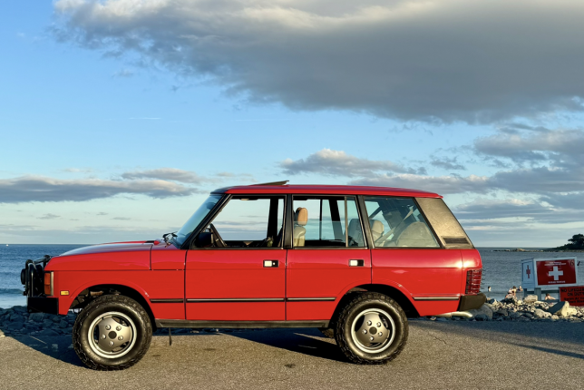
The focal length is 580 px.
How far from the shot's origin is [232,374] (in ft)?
20.6

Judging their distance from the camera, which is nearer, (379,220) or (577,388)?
(577,388)

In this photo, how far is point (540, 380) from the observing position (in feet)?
20.3

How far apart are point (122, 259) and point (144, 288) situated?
42 cm

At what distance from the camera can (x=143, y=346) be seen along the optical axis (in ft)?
21.5

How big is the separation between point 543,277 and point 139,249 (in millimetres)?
15565

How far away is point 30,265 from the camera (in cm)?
705

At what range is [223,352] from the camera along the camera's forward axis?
739 centimetres

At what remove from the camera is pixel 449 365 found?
269 inches

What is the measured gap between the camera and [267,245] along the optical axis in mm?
7109

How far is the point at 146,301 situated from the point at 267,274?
144 centimetres

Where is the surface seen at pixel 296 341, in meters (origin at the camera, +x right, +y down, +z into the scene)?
(0.07, 2.06, 8.11)

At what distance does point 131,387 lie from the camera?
5.80 m

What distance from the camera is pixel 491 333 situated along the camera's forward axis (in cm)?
909

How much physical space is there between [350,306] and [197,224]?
2043 millimetres

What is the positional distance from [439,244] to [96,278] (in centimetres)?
409

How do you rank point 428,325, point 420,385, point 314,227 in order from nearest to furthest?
point 420,385 → point 314,227 → point 428,325

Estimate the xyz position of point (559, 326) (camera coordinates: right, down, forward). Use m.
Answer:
(4.63, 2.27, 10.00)

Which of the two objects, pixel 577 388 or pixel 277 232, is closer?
pixel 577 388

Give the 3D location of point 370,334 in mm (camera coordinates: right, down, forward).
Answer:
(924, 1641, 6801)

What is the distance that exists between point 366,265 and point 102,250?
3147mm

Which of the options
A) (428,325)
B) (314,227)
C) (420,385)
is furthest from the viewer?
(428,325)

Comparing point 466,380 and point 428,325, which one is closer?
point 466,380
